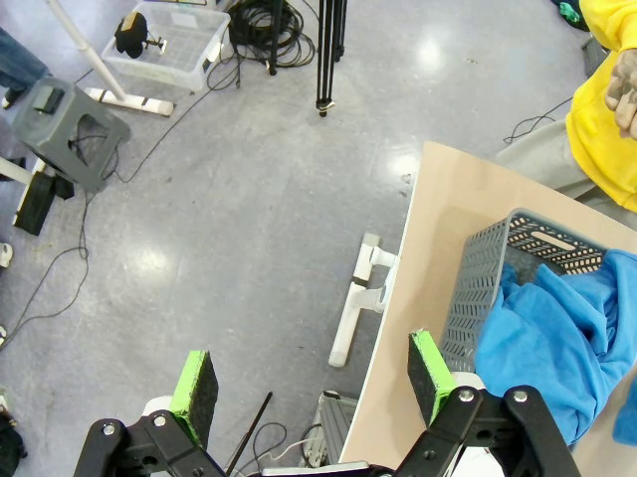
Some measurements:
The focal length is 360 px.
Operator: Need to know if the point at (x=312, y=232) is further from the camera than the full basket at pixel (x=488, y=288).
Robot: Yes
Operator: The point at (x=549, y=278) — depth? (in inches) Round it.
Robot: 15 inches
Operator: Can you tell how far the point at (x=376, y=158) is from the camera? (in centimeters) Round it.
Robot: 144 centimeters
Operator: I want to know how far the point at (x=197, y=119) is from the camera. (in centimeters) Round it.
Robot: 142 centimeters
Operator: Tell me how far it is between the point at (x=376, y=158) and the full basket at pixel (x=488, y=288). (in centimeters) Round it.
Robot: 113 centimeters
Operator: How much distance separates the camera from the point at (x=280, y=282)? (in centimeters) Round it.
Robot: 134 centimeters
